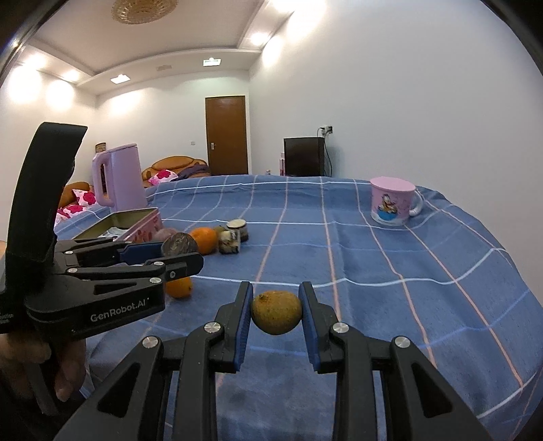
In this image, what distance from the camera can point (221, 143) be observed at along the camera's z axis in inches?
163.81

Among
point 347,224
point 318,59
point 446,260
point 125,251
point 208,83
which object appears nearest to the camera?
point 125,251

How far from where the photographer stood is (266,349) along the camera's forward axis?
154 mm

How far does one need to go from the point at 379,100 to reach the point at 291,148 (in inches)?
47.13

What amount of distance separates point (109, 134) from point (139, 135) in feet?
2.544

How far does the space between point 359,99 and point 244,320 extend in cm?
161.3

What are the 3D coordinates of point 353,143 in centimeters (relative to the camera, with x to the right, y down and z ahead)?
(60.7, -68.5, 139.7)

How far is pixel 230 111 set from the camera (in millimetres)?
3964

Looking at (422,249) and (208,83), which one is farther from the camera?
(208,83)

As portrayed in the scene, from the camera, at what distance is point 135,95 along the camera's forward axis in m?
2.981

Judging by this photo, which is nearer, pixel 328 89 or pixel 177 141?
pixel 328 89

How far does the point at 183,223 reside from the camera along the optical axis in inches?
16.80

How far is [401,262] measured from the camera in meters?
0.258

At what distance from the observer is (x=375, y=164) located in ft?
4.043

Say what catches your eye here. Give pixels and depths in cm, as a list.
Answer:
- small yellow-brown fruit [276,312]: 9.8 cm

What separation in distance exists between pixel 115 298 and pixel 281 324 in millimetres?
83

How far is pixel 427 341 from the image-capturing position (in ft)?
0.439

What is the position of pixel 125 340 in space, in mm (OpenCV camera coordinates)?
(-145, 104, 145)
